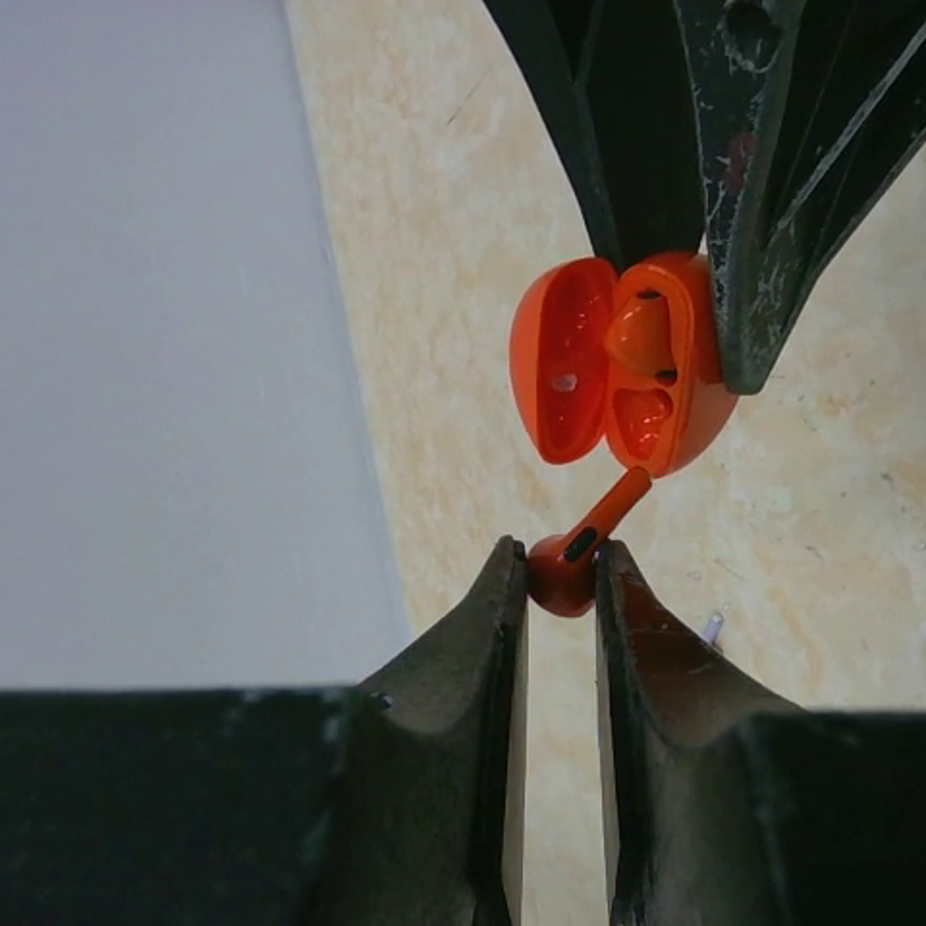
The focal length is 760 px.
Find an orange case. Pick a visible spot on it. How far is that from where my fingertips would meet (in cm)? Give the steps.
Where the fingertips would meet: pixel (568, 561), depth: about 14.9 cm
Orange case: pixel (616, 357), depth: about 14.9 cm
Ahead = object depth - fingertip depth = 14.9 - 14.9 = 0.0 cm
Right of the fingertips: about 0.9 cm
Down from the fingertips: about -4.0 cm
Distance = sqrt(ahead^2 + right^2 + down^2) = sqrt(0.0^2 + 0.9^2 + (-4.0)^2) = 4.1 cm
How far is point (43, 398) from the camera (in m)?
0.57
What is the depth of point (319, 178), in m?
0.71
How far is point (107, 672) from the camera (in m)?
0.59
